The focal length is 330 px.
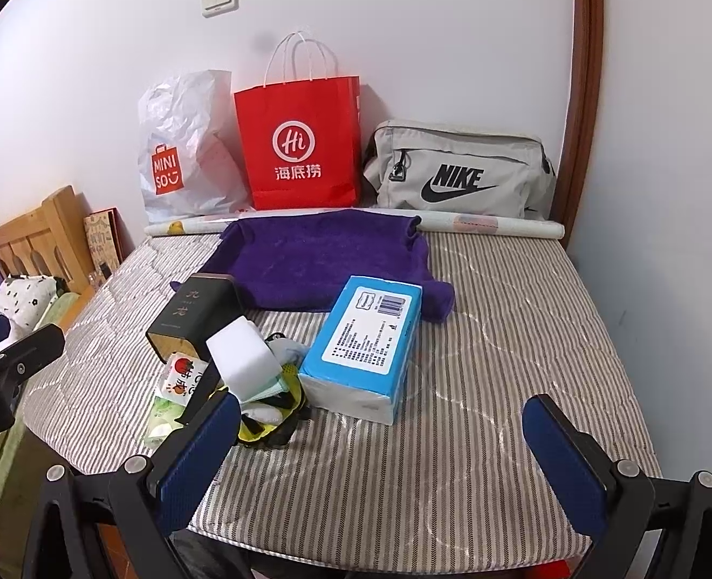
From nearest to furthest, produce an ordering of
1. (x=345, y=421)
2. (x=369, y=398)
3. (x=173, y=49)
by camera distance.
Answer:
(x=369, y=398) < (x=345, y=421) < (x=173, y=49)

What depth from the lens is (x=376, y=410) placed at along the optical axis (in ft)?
0.96

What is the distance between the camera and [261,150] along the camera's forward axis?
607 millimetres

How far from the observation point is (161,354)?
0.37 meters

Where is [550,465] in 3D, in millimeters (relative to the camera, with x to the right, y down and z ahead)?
(56, 52, 75)

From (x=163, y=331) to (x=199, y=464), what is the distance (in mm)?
318

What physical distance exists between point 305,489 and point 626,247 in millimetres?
654

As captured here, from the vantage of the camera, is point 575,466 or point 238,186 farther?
point 238,186

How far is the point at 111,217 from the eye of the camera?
2.702ft

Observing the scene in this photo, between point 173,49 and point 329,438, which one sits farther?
point 173,49

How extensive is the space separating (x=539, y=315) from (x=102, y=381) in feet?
2.06

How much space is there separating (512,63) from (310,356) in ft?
2.30

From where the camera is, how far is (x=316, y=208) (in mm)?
609

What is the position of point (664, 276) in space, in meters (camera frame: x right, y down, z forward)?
(0.497, -0.027, 0.364)

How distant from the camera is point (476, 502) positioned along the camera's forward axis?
0.773ft

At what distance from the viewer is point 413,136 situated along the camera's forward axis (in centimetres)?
57.1

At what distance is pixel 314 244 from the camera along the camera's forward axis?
571 mm

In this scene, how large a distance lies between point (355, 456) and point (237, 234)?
44.2 centimetres

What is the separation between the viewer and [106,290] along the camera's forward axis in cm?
52.7

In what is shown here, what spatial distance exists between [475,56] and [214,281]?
25.83 inches

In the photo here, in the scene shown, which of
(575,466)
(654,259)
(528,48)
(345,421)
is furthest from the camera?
(528,48)

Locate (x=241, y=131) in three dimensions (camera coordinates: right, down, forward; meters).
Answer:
(-0.232, -0.313, 0.585)
